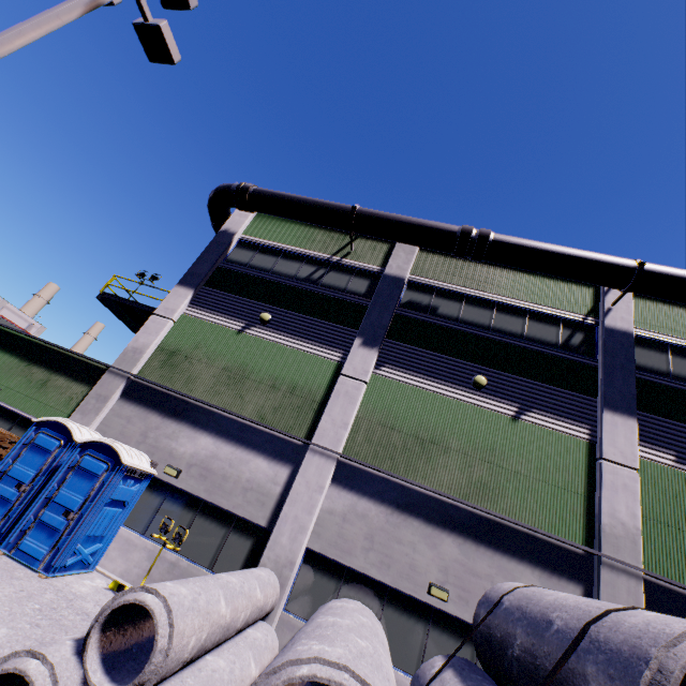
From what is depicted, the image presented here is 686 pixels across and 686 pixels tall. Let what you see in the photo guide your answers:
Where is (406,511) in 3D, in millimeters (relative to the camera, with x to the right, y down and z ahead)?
(1779, 4710, 9570)

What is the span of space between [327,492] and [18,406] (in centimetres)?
1138

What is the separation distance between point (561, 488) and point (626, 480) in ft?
5.59

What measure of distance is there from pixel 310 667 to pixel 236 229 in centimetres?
1561

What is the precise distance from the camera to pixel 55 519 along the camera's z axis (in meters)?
8.09

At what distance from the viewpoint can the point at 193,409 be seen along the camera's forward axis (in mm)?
11578

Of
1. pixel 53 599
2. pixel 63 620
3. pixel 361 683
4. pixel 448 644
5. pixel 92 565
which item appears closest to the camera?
pixel 361 683

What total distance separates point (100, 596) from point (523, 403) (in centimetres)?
1236

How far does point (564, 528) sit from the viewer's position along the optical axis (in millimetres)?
9109

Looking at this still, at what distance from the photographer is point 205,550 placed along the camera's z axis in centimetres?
952

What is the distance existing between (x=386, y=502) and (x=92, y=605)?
709 centimetres

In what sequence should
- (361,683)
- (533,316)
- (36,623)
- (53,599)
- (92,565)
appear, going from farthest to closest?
1. (533,316)
2. (92,565)
3. (53,599)
4. (36,623)
5. (361,683)

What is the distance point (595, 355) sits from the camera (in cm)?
1173

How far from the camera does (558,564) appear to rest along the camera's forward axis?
873 centimetres

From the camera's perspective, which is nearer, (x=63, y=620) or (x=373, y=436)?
(x=63, y=620)

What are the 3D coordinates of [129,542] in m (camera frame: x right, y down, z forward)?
(-6.01, 5.61, 9.63)

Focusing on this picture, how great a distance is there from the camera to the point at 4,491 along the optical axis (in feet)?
28.4

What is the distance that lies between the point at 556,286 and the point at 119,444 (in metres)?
15.6

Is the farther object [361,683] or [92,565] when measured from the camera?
[92,565]

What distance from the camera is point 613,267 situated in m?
11.4

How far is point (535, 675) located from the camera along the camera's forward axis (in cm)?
465

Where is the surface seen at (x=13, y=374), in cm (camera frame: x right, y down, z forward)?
(-1230, 118, 1280)

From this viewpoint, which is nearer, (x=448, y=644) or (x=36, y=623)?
(x=36, y=623)
